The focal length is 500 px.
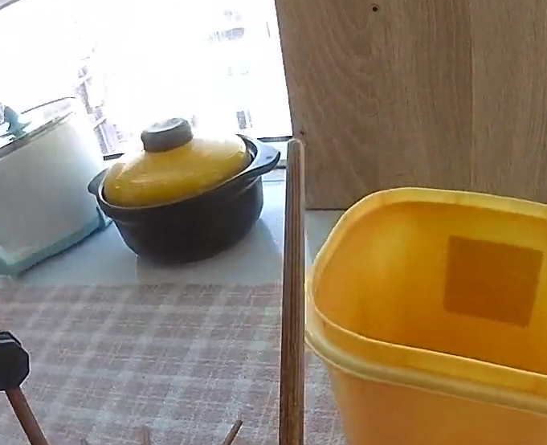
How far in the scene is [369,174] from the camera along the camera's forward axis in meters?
0.486

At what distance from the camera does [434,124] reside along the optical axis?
1.461 ft

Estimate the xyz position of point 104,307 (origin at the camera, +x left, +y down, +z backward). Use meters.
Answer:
(0.157, 0.073, -0.437)

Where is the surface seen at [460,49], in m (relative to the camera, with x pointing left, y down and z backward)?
(-0.162, -0.167, -0.408)

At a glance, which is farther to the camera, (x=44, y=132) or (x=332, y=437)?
(x=44, y=132)

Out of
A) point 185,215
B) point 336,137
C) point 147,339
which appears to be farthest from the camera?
point 336,137

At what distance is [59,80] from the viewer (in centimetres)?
65.2

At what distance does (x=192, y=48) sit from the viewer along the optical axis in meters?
0.594

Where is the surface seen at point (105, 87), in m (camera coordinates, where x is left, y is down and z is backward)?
(0.226, -0.199, -0.646)

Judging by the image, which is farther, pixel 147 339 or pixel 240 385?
pixel 147 339

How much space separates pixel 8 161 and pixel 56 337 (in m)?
0.203

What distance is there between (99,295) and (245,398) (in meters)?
0.210

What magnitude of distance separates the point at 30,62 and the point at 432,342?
0.660 metres

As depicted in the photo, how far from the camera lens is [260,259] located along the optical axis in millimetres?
456

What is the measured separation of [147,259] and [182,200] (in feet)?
0.348

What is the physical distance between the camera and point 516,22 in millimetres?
381

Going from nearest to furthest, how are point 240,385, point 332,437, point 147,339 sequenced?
point 332,437
point 240,385
point 147,339

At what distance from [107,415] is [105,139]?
0.466 m

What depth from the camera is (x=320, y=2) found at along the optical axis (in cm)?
42.3

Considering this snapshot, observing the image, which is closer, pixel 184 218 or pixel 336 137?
pixel 184 218

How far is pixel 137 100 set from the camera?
64.9cm

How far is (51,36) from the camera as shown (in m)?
0.615

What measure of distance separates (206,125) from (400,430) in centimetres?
53.9
